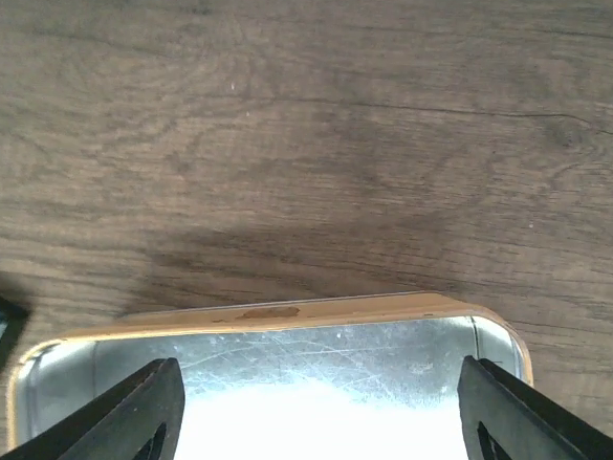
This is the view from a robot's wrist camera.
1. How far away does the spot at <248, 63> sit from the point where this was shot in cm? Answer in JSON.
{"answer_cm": 21}
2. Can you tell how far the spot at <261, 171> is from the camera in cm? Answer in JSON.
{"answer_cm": 20}
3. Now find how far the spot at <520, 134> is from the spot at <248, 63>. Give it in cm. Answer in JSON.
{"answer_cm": 14}
